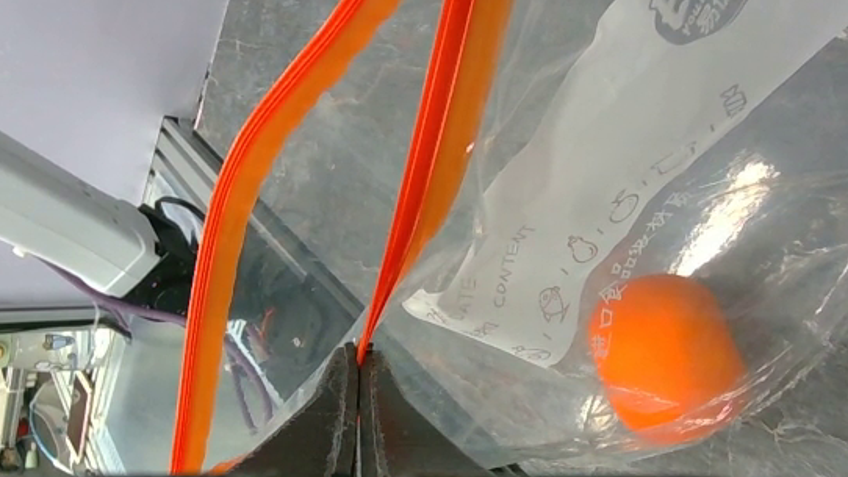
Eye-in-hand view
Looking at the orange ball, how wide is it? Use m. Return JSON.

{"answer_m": 0.064}

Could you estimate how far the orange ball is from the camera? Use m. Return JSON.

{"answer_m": 0.296}

